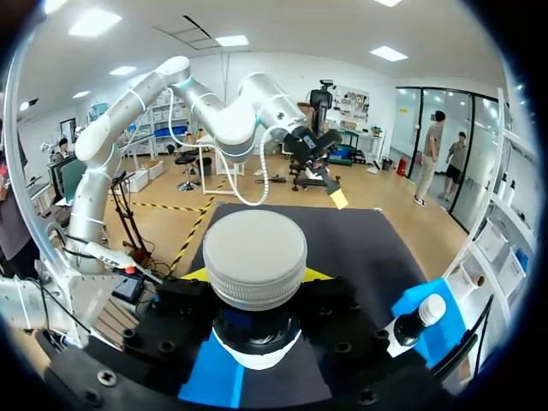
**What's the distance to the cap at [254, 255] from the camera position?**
approximately 0.07 m

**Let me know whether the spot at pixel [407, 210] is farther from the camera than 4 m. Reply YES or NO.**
NO

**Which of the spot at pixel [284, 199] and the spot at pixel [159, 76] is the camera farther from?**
the spot at pixel [284, 199]

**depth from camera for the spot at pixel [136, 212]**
approximately 1.85 m

